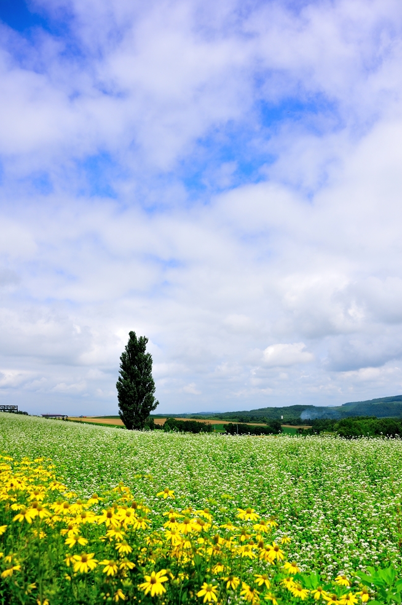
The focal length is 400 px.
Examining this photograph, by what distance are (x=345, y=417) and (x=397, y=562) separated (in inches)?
797

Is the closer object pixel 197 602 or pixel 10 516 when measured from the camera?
pixel 197 602

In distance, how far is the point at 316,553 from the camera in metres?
6.76

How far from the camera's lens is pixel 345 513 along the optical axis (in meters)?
8.48

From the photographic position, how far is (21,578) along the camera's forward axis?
2.85m

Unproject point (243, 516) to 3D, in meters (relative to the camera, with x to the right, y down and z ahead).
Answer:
(0.40, 2.03, 3.75)

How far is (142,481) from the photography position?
1031 cm

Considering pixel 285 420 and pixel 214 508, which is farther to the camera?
pixel 285 420

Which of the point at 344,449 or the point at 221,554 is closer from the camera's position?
the point at 221,554

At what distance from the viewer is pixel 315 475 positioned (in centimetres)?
1104

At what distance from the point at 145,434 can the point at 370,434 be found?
11252mm

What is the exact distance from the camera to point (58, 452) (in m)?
13.9

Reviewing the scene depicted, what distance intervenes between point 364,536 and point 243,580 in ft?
15.8

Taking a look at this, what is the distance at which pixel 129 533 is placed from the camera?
353 centimetres

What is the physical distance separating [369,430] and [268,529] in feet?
62.5

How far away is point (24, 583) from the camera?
113 inches

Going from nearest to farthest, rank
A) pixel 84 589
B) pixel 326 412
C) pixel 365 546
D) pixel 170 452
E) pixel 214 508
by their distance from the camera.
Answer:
pixel 84 589 < pixel 365 546 < pixel 214 508 < pixel 170 452 < pixel 326 412

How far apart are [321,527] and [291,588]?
5018 millimetres

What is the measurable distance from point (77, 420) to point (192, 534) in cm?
3808

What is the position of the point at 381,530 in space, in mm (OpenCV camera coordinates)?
(3465, 4410, 7616)

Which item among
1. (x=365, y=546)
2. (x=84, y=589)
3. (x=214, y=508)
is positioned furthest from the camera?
(x=214, y=508)

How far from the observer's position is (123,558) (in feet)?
10.8

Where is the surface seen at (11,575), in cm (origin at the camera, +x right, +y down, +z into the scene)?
(-142, 206, 299)
